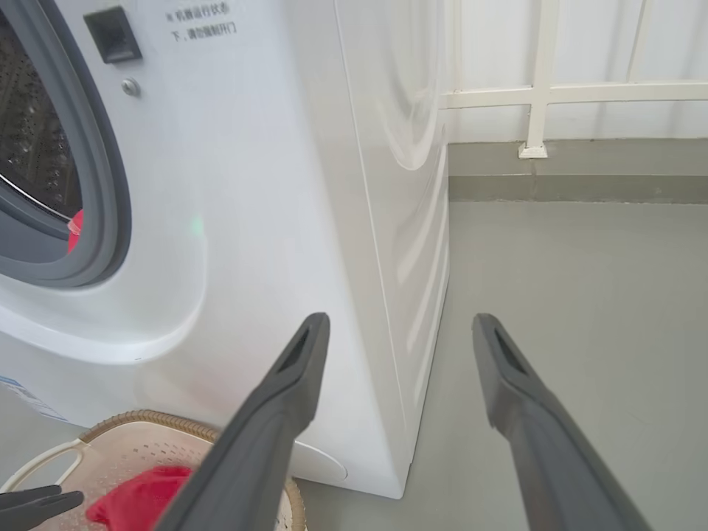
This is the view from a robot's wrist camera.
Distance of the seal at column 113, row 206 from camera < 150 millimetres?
no
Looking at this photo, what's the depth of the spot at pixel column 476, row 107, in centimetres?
99.9 centimetres
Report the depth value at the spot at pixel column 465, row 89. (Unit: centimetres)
102.5 centimetres
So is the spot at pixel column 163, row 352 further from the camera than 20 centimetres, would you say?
yes
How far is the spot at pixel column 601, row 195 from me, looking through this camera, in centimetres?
86.8 centimetres
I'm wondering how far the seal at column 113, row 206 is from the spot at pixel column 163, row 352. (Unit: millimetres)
131 millimetres
